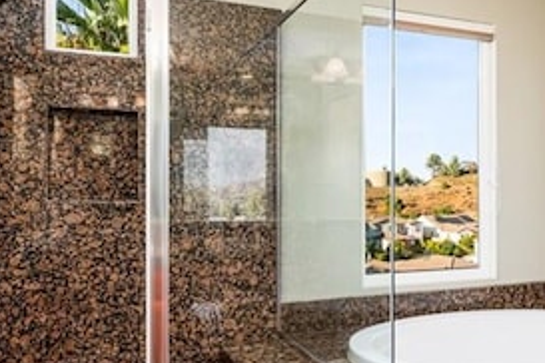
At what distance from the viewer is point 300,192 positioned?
8.19 ft

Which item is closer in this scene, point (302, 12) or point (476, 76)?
point (302, 12)

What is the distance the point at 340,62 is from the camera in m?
2.38

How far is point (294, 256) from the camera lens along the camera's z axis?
2506 millimetres

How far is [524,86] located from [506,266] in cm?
104

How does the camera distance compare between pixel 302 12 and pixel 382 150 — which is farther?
pixel 302 12

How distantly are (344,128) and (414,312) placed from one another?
117 cm

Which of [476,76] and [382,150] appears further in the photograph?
[476,76]

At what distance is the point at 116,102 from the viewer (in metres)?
2.55

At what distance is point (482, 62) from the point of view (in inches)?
126

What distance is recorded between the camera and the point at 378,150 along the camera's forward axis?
6.59 feet

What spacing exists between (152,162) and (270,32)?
1.30m

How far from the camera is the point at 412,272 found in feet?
9.83

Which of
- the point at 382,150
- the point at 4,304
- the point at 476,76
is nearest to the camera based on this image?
the point at 382,150

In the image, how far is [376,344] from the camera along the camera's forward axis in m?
1.85

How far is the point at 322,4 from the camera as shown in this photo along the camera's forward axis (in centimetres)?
242

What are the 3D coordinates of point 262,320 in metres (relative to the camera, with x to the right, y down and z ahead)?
(-0.04, 0.63, 2.52)

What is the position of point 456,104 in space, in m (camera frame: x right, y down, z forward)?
(1.05, -0.43, 3.15)

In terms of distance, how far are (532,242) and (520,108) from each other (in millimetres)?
776

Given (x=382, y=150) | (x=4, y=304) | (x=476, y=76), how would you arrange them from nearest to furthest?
1. (x=382, y=150)
2. (x=4, y=304)
3. (x=476, y=76)

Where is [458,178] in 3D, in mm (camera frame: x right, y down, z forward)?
(1057, -12, 3118)

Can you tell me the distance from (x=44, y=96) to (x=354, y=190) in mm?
1338

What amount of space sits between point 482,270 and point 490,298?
0.55ft
